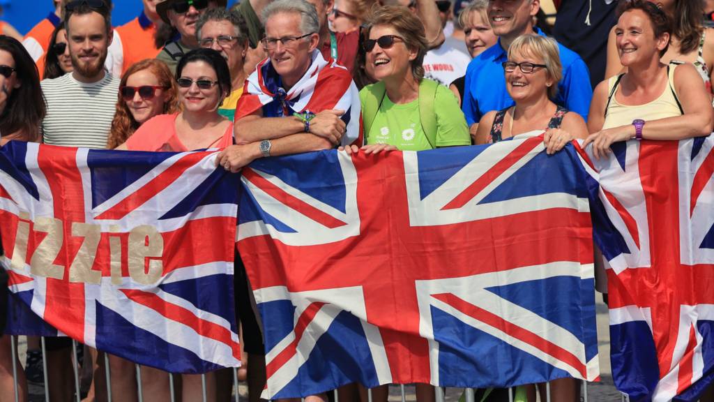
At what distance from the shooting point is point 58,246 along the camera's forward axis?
34.6 ft

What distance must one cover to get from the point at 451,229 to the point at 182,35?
531 cm

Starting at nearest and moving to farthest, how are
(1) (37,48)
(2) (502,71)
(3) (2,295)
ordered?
(3) (2,295)
(2) (502,71)
(1) (37,48)

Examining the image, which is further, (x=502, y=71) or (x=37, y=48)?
(x=37, y=48)

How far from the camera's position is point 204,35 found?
1291 cm

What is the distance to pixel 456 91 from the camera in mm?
12883

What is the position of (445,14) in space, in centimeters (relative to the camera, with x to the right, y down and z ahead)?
(83, -176, 1853)

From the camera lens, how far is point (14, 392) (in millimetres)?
10820

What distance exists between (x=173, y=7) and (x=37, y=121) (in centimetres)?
315

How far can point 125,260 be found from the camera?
10336 millimetres

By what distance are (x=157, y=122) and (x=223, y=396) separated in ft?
5.41

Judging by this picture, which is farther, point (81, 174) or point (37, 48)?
point (37, 48)

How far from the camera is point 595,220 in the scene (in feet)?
31.7

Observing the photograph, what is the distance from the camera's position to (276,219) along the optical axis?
1000cm

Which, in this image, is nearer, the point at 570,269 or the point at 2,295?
the point at 2,295

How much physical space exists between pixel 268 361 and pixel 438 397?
880 millimetres

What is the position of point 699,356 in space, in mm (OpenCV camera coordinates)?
(1655, 751, 9516)

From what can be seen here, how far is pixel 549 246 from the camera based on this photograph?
31.3ft

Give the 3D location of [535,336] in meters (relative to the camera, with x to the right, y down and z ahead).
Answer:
(0.87, 0.66, 9.59)

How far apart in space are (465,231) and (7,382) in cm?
288

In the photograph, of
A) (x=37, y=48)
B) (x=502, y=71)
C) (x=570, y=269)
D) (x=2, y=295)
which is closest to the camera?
(x=2, y=295)

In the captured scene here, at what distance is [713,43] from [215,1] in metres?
4.90

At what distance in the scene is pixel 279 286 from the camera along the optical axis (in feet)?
32.8
